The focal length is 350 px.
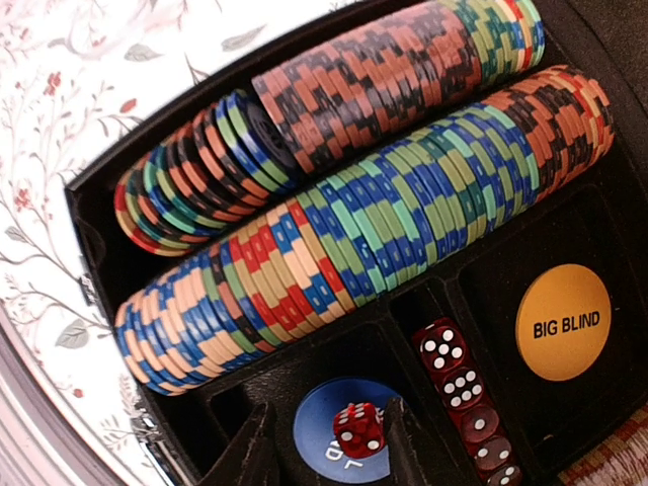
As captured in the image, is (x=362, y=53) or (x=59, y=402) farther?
(x=59, y=402)

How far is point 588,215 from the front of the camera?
112mm

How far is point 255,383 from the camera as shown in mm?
128

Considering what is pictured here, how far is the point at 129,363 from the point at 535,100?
0.496 feet

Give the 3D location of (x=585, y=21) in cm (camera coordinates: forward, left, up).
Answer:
(8.9, -10.2, 8.6)

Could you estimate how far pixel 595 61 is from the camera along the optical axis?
0.09m

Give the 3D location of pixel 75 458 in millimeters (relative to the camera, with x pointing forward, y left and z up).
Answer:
(140, 150, -130)

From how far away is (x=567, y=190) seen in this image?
0.334 ft

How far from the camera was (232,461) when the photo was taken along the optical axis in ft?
0.20

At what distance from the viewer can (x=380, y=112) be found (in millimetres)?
98

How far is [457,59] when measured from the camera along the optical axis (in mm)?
92

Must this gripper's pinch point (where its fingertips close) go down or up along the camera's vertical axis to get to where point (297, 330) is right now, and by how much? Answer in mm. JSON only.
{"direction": "up", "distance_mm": 27}

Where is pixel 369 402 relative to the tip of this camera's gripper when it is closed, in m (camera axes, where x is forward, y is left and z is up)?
(0.024, -0.015, -0.007)

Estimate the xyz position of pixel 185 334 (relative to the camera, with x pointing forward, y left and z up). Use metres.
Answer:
(0.091, 0.040, -0.027)

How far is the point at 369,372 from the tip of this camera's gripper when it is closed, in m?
0.04

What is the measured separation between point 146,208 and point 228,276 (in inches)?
1.49

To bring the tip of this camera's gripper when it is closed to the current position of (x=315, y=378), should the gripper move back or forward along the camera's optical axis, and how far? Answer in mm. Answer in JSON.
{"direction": "forward", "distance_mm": 33}

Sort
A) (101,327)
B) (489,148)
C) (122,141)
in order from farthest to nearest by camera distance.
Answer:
(101,327) > (122,141) > (489,148)

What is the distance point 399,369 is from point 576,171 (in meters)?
0.10

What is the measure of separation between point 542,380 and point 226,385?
0.409 ft

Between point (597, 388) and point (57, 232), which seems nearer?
point (597, 388)

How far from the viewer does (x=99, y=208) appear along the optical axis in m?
0.11

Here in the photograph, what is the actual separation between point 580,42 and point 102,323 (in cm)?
24.0

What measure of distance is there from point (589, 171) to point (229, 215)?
0.13 meters

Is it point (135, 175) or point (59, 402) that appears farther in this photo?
point (59, 402)

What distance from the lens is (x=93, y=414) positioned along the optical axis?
140 millimetres

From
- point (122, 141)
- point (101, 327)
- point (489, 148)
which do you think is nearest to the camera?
point (489, 148)
